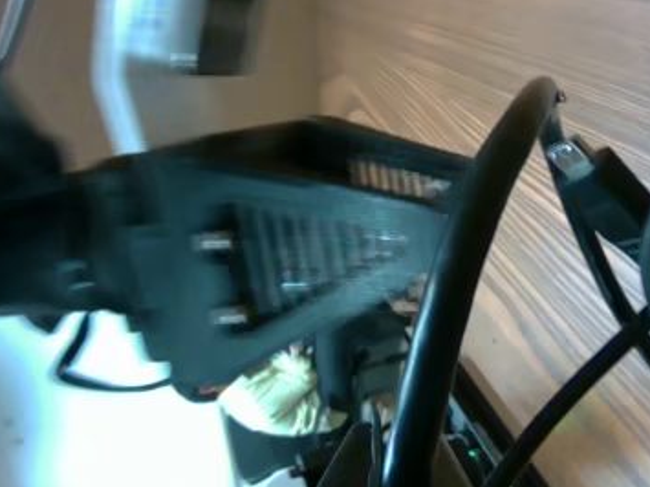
Comparing the point at [10, 476] with the point at [530, 260], the nearer to the camera is the point at [530, 260].
Comparing the point at [141, 262] with the point at [561, 324], the nearer to the camera is the point at [141, 262].
Comparing the point at [271, 246] with the point at [467, 372], the nearer to the camera is the point at [271, 246].
The range from the camera to the point at [145, 248] is 16 centimetres.
